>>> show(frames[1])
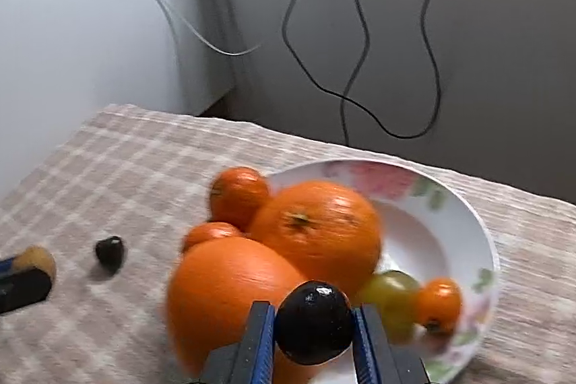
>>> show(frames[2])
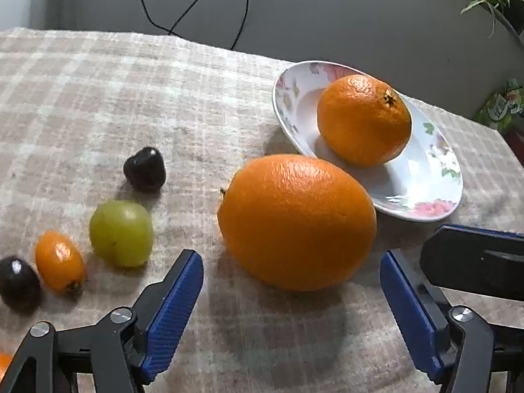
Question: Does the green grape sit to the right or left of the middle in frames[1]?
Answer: right

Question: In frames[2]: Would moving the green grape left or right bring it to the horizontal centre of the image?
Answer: right

